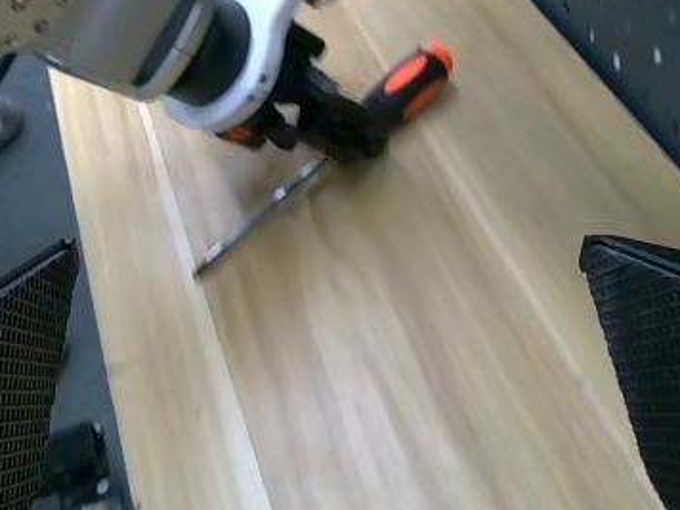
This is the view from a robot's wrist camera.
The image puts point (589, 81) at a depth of 42.4 centimetres.
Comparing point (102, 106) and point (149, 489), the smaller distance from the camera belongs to point (149, 489).
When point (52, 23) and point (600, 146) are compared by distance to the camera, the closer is point (52, 23).
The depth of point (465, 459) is 31.7 centimetres.
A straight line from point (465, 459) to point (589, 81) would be 22.5 centimetres long.
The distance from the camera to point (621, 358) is 10.2 centimetres.
